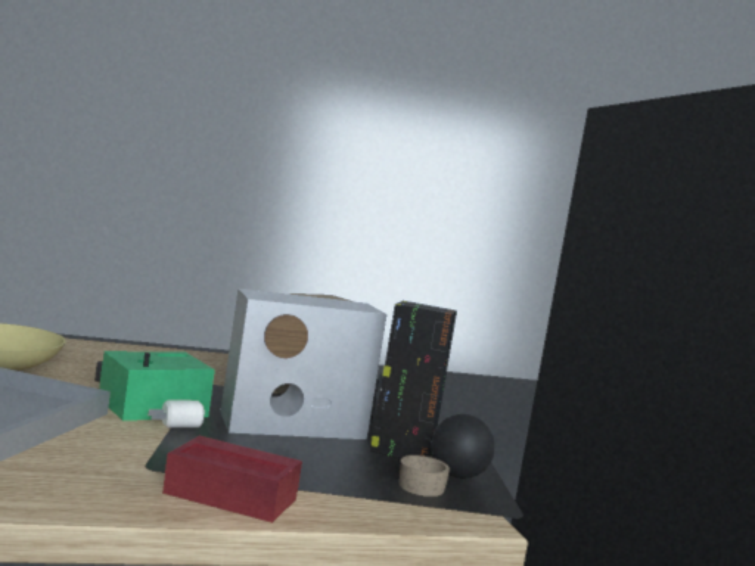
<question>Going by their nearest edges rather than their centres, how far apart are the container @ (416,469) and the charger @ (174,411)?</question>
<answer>22.2 centimeters</answer>
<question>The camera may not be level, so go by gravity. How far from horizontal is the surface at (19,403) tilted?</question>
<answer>0 deg</answer>
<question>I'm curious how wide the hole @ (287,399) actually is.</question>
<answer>3.8 centimeters</answer>
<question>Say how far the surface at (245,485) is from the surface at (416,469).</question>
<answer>18.3 centimeters</answer>
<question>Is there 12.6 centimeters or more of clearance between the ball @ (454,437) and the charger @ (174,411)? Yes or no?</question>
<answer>yes</answer>
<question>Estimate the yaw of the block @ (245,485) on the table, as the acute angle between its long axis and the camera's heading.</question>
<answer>77 deg</answer>
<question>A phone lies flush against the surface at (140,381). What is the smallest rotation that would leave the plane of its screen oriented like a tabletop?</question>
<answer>90 deg</answer>
